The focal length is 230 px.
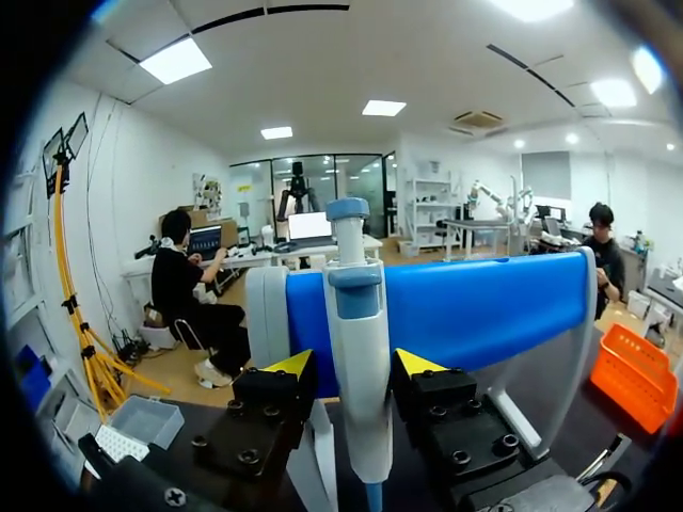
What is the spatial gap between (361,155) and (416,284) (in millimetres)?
6018

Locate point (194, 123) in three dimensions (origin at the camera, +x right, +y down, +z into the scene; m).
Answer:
(-2.477, -2.260, 2.357)

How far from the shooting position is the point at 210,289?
2477 mm

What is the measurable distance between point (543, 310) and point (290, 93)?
334.2cm

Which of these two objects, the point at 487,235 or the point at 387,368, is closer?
the point at 387,368

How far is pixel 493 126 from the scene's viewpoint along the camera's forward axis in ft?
9.89

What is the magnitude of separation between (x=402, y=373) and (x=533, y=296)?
0.11m

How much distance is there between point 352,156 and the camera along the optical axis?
17.572 ft

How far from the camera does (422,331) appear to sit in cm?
11.4

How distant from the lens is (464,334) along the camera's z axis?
116 mm

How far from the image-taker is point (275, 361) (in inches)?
3.94

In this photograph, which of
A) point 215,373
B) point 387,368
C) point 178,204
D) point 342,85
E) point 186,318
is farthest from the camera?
point 178,204

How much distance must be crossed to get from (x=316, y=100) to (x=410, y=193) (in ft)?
8.56

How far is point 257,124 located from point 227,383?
155.78 inches

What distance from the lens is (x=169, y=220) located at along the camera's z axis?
1011 millimetres

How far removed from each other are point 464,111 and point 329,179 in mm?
3658

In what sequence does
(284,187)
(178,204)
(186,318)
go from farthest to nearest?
(284,187) → (178,204) → (186,318)

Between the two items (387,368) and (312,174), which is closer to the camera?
(387,368)

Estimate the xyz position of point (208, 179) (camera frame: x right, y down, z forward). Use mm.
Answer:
(-2900, -1761, 3649)

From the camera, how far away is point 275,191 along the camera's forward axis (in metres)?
5.29

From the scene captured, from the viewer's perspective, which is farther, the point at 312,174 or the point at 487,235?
the point at 312,174

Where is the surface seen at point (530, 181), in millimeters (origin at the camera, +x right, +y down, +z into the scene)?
(4599, -2202, 4199)

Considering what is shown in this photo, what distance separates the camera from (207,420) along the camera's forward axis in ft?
0.82
